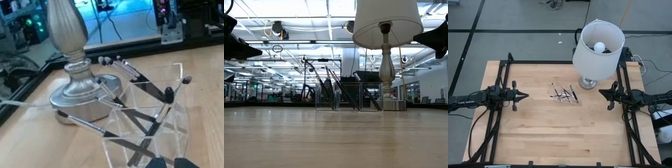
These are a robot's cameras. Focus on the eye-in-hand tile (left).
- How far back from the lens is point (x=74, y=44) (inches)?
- 19.7in
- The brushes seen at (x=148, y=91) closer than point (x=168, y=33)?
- yep
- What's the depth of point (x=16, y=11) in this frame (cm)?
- 532.7cm
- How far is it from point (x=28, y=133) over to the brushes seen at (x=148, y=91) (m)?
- 0.235m
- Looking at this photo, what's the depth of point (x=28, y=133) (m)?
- 0.517m
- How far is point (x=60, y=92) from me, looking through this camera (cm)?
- 54.9cm
